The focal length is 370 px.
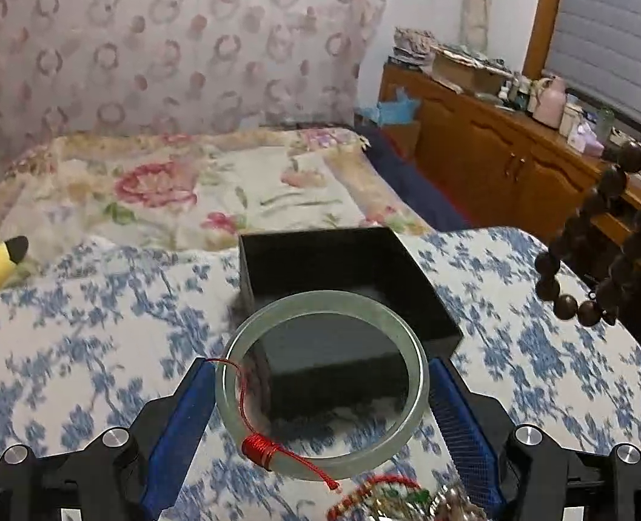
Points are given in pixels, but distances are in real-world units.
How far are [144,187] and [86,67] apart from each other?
1136 mm

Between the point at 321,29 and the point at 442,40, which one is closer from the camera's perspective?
the point at 321,29

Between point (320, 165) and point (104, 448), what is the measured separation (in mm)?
1196

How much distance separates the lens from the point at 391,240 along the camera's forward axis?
1.019 feet

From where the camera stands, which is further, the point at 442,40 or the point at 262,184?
the point at 442,40

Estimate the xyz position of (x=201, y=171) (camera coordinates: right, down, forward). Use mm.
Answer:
(-366, -274, 1083)

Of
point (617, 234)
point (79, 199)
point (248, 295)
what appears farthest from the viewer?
point (617, 234)

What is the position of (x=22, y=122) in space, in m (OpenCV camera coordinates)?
(-1.600, -0.751, 1.426)

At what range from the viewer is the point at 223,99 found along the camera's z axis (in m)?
1.877

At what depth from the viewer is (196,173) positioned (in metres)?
1.072

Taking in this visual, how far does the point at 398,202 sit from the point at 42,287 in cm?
95.4

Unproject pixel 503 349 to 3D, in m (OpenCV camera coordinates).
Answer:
(0.162, 0.078, 0.296)

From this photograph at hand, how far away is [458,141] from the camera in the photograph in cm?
165.2

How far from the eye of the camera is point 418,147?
1.939 metres

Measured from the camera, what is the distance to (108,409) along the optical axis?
206 mm

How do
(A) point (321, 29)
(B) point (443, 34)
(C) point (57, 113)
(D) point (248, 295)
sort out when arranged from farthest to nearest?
(B) point (443, 34) > (A) point (321, 29) > (C) point (57, 113) > (D) point (248, 295)

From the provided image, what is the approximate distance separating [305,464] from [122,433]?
52 millimetres

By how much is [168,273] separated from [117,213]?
66.5cm

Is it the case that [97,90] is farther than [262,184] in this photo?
Yes

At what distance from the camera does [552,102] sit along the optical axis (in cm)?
133.6

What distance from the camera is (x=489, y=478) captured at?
0.065 m

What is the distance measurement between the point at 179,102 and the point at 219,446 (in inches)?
78.10

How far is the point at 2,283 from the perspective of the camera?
17.67 inches
